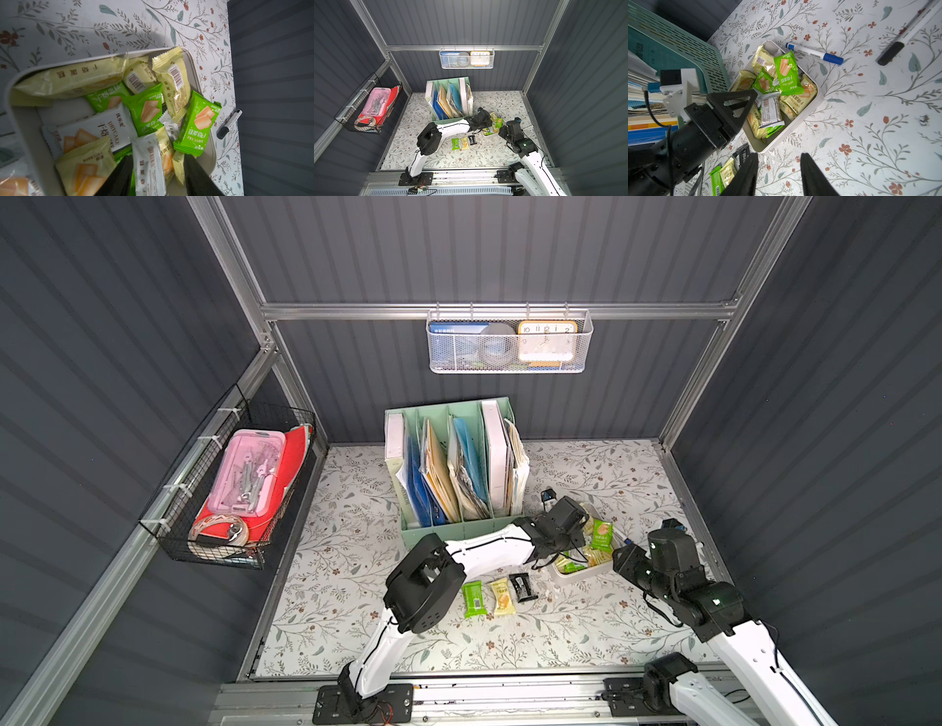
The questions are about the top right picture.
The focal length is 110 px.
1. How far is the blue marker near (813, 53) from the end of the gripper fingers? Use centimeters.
approx. 22.5 cm
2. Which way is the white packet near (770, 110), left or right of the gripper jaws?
left
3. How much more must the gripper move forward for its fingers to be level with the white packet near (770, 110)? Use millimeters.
approx. 141 mm
